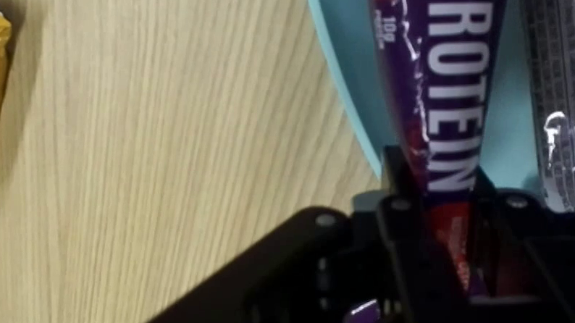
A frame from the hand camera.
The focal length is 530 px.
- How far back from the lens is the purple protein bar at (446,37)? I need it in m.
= 0.114
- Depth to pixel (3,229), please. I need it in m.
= 0.311
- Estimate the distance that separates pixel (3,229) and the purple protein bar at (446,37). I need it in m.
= 0.282
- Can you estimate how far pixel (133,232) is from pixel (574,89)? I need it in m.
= 0.216
